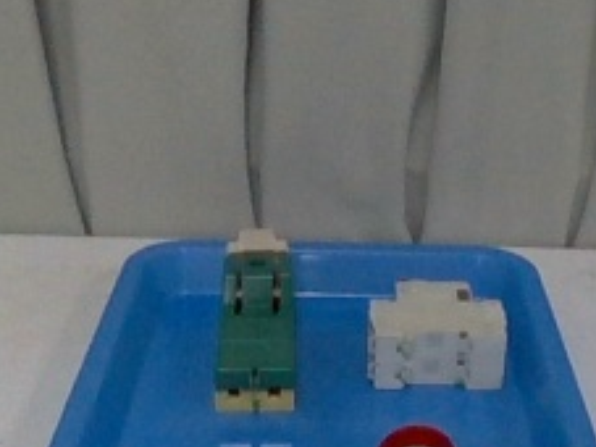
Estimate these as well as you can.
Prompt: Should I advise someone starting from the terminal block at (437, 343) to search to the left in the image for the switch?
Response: yes

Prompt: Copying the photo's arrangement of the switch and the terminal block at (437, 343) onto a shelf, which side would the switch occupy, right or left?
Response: left

